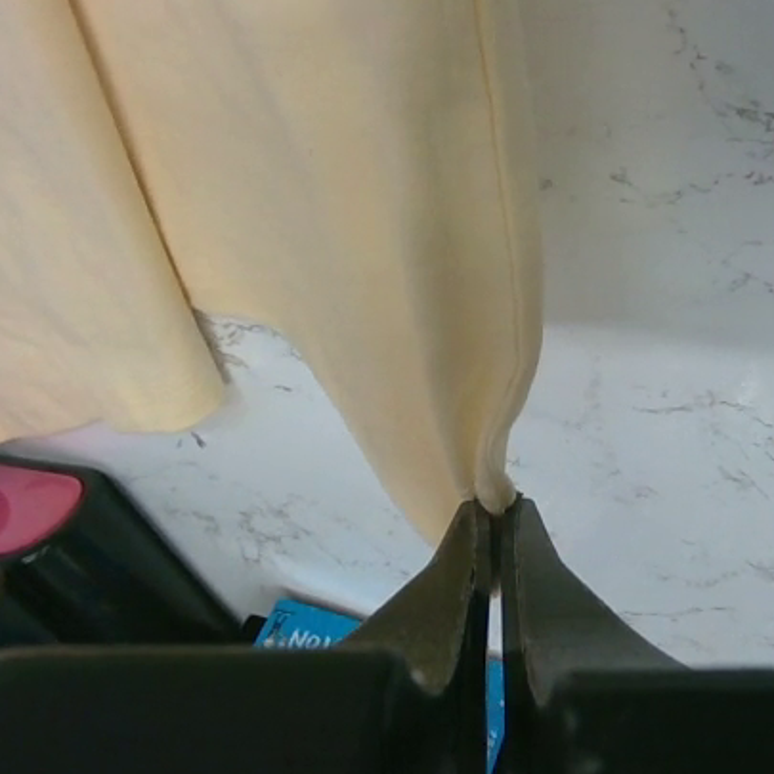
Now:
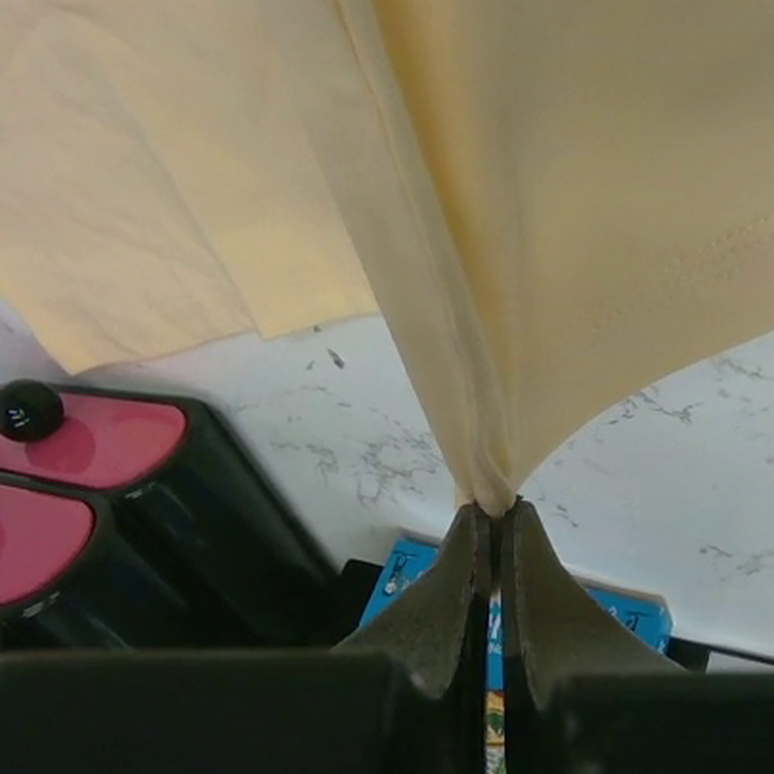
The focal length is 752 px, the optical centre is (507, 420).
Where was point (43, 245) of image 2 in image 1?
out of view
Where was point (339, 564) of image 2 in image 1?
[242, 618]
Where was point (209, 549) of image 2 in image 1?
[104, 608]
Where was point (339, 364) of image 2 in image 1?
[201, 443]
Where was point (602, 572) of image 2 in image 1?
hidden
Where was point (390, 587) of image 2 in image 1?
[269, 640]
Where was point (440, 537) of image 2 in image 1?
[317, 596]
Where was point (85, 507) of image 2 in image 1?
out of view
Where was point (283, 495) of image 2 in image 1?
[184, 555]
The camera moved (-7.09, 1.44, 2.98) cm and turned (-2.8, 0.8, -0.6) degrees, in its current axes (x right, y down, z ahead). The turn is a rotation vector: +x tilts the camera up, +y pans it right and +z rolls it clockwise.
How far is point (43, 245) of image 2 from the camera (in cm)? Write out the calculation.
Same point in image 1: out of view, so can't triangulate
Depth by eye ≈ 30.5 cm
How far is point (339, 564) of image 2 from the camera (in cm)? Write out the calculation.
Same point in image 1: (242, 618)
Lens distortion: small
Without the rotation = (242, 618) rotated by (2.8, -0.8, 0.6) degrees = (231, 577)
Disparity in x = 231 − 339 = -108 px
Pixels from centre = 231 − 507 = -276 px
Depth = (focal length × move right − pixels from centre × move ahead) / disparity = (752 × (-7.09) − (-276) × 2.98) / (-108) = (-5331.68 − (-822.48)) / (-108) = -4509.2 / (-108) = 41.8 cm
